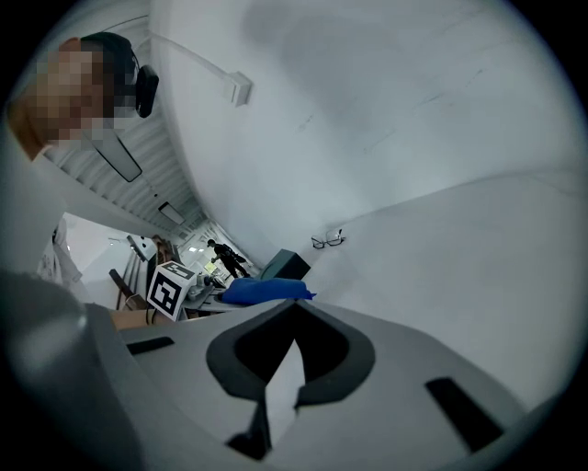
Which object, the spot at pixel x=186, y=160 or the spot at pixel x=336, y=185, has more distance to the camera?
The spot at pixel x=186, y=160.

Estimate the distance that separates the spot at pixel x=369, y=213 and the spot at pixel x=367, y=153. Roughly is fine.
Around 18 centimeters.

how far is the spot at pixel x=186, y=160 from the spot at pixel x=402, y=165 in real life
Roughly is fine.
Around 193 centimeters.

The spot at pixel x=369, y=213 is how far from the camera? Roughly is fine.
Around 38 centimeters.

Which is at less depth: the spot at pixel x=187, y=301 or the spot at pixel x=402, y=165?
The spot at pixel x=187, y=301.

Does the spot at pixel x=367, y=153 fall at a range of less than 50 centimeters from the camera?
Yes.

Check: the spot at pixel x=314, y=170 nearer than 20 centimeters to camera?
No.

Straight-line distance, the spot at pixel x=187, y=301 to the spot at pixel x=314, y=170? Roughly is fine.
Around 45 centimeters.

